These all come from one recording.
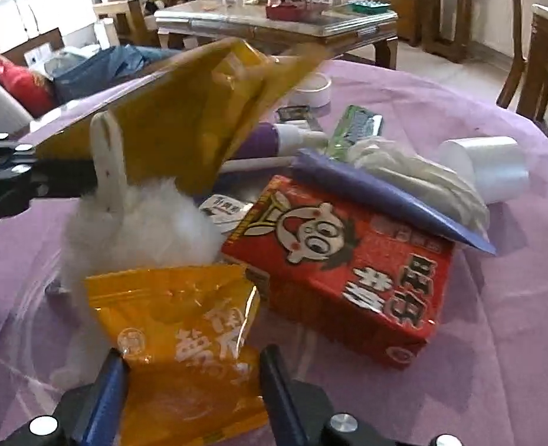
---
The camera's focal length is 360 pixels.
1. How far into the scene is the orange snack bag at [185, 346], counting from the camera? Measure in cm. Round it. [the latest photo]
~10 centimetres
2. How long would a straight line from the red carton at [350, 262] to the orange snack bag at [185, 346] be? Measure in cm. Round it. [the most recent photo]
~7 centimetres
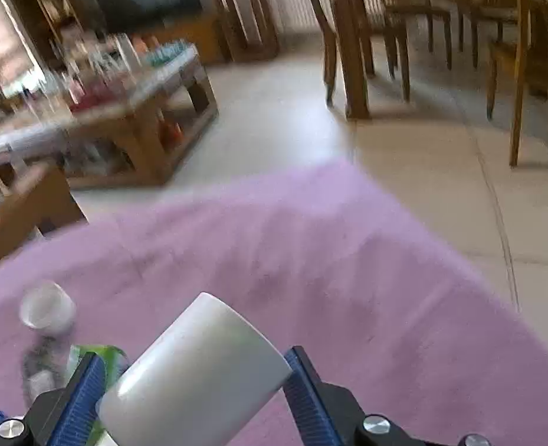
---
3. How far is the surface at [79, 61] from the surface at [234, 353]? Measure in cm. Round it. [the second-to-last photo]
~110 centimetres
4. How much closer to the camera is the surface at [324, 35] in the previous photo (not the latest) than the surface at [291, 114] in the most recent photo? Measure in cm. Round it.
50 centimetres
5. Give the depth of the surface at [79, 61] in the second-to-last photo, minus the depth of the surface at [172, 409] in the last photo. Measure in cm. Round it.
82 centimetres
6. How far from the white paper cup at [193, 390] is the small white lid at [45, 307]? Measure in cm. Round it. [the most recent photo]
~18 centimetres
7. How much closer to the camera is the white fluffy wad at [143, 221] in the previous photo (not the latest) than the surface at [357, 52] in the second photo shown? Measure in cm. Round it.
151 centimetres
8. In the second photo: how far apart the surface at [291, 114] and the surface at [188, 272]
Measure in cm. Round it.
~190 centimetres
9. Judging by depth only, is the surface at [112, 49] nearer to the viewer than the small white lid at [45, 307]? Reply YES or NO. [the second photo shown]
NO
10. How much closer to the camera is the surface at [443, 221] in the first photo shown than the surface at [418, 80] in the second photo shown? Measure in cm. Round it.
197 centimetres
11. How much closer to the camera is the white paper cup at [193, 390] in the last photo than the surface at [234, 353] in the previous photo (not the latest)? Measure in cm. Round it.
2 centimetres
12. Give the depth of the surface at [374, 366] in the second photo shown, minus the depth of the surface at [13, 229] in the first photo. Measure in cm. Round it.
-5 centimetres
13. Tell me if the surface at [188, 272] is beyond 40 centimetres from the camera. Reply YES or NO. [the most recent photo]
NO
